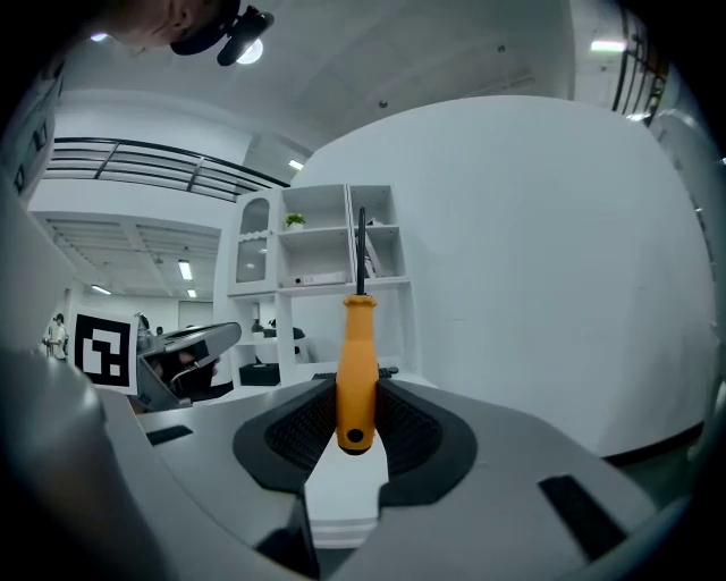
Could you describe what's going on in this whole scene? A gripper with black textured fingers is holding an orange-handled screwdriver upright in a bright indoor space. Behind it are a white shelving unit with a small green plant, a large white wall, and a black-and-white square marker on the left. A railing runs along an upper level, and part of a person's face shows at the top.
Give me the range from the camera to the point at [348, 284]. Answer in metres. around 0.87 m
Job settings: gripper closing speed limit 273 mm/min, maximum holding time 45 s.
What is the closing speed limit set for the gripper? 273 mm/min
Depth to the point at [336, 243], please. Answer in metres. around 1.08 m
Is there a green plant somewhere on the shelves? Yes, a small one.
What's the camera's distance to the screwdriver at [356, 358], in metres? around 0.10 m
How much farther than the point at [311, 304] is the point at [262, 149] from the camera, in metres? around 1.30 m
